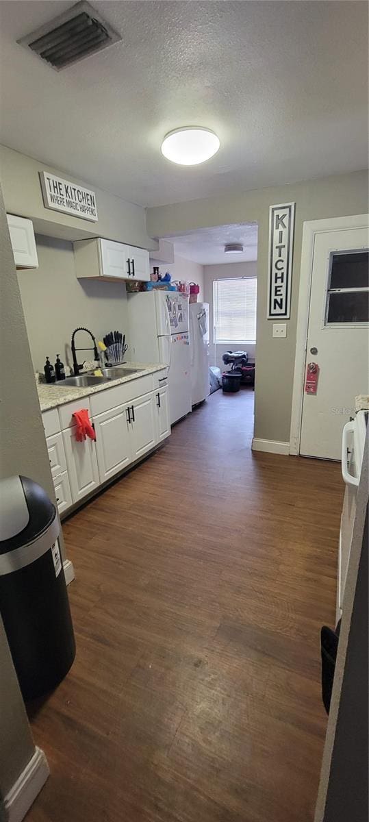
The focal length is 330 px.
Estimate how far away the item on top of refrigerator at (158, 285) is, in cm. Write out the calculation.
Edges: (144, 287), (176, 287)
Actual size: about 35.9 cm
Size in the image = 176 - 144 = 32 px
Depth = focal length * actual size / size in the image = 330 * 35.9 / 32 = 370.2 cm
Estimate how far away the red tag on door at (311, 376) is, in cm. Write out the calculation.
Edges: (313, 362), (310, 395)
Actual size: about 30.7 cm
Size in the image = sqrt((313 - 310)^2 + (395 - 362)^2) = 33 px
Depth = focal length * actual size / size in the image = 330 * 30.7 / 33 = 307.0 cm
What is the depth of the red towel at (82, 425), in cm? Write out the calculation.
Edges: (80, 410), (85, 440)
Actual size: about 21.0 cm
Size in the image = sqrt((85 - 80)^2 + (440 - 410)^2) = 30 px
Depth = focal length * actual size / size in the image = 330 * 21.0 / 30 = 231.0 cm
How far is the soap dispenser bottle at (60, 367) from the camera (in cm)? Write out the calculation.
Edges: (57, 354), (61, 380)
Actual size: about 22.1 cm
Size in the image = sqrt((61 - 57)^2 + (380 - 354)^2) = 26 px
Depth = focal length * actual size / size in the image = 330 * 22.1 / 26 = 280.5 cm
